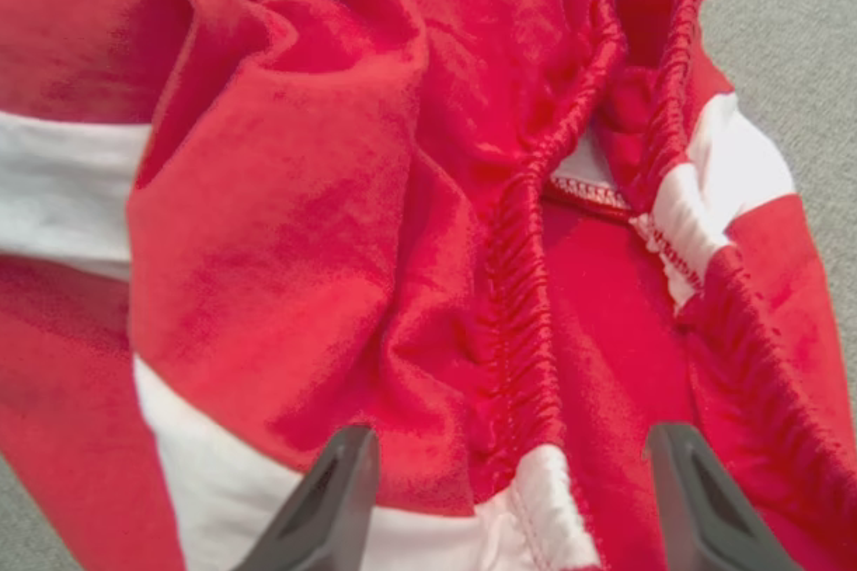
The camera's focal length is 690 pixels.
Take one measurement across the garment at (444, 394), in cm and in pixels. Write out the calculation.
Real size ≈ 17.1 cm
Endpoints: (59, 537), (818, 256)
Size in pixels = √((818 − 59)² + (537 − 256)²) = 809 px
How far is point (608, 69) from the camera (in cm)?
14.5
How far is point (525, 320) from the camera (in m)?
0.131
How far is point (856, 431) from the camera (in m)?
0.138
